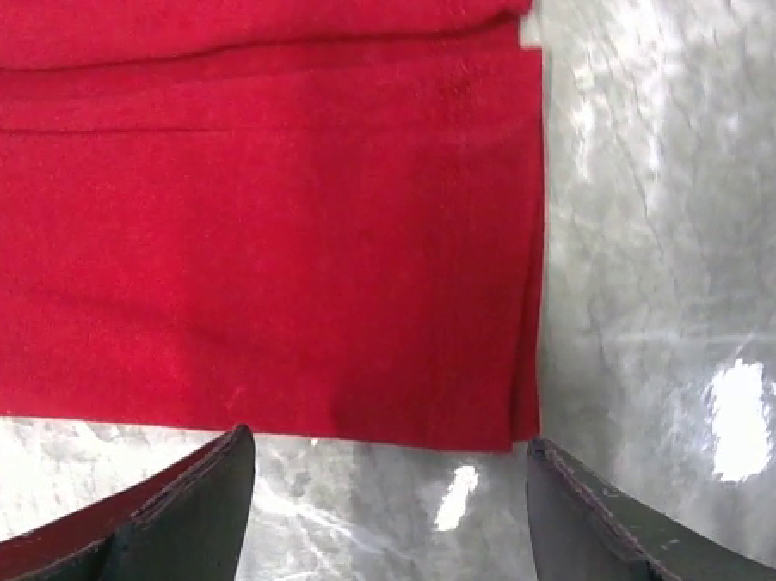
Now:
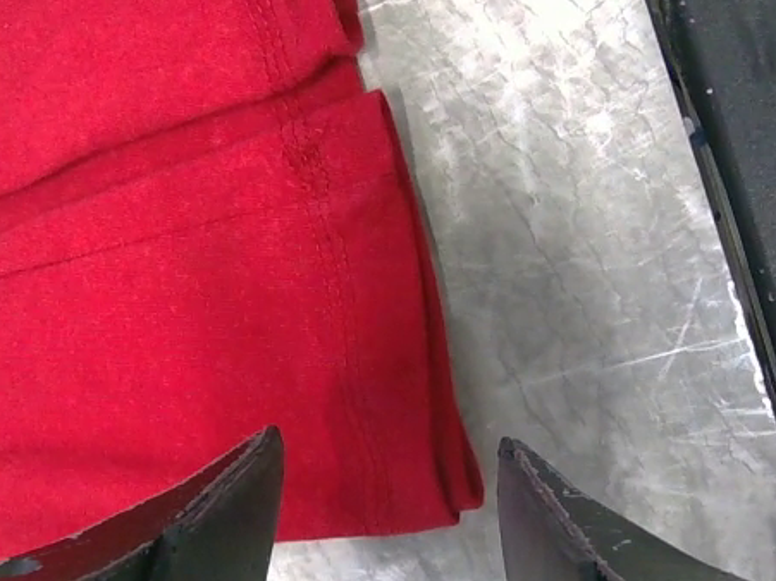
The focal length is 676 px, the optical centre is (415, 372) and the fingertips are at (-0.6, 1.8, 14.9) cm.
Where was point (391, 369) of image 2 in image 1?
[487, 299]
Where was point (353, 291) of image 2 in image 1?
[468, 220]
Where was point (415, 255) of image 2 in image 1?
[534, 200]
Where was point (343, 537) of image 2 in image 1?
[397, 444]
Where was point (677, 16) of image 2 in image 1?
out of view
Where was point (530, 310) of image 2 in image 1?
[627, 273]
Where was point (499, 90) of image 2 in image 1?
[648, 73]
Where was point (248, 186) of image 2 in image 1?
[394, 104]
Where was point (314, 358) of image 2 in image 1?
[413, 273]
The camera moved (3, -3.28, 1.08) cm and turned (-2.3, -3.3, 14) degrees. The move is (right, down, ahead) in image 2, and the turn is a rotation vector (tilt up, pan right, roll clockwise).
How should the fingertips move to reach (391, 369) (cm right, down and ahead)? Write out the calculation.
Same point in image 1: (487, 299)
Lens distortion: small
With the camera's turn undone = (487, 299) rotated by (2.3, 3.3, -14) degrees = (503, 251)
Parallax in y = 251 - 369 = -118 px
Pixels from centre = 251 - 372 = -121 px
Depth = (focal length * move down - pixels from centre * move ahead) / parallax = (676 * (-3.28) - (-121) * 1.08) / (-118) = (-2217.28 - (-130.68)) / (-118) = -2086.6 / (-118) = 17.7 cm
Right of the camera = (x - centre x) * depth / focal length = (391 - 415) * 17.7 / 676 = -0.6 cm
Down from the camera = (y - centre y) * depth / focal length = (369 - 372) * 17.7 / 676 = -0.1 cm
Offset = (right, down, depth) - fingertips = (-0.6, -0.1, 17.7) - (-0.6, 1.8, 14.9) = (0.0, -1.9, 2.8) cm
Would closing now pinch that exact spot? no
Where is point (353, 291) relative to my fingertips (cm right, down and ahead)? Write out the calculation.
Same point in image 1: (468, 220)
Lens distortion: small
With the camera's turn undone = (468, 220) rotated by (2.3, 3.3, -14) degrees = (465, 177)
Parallax in y = 177 - 291 = -114 px
Pixels from centre = 177 - 372 = -195 px
Depth = (focal length * move down - pixels from centre * move ahead) / parallax = (676 * (-3.28) - (-195) * 1.08) / (-114) = (-2217.28 - (-210.6)) / (-114) = -2006.68 / (-114) = 17.6 cm
Right of the camera = (x - centre x) * depth / focal length = (353 - 415) * 17.6 / 676 = -1.6 cm
Down from the camera = (y - centre y) * depth / focal length = (291 - 372) * 17.6 / 676 = -2.1 cm
Offset = (right, down, depth) - fingertips = (-1.6, -2.1, 17.6) - (-0.6, 1.8, 14.9) = (-1.0, -3.9, 2.7) cm
Would closing now pinch that exact spot? no
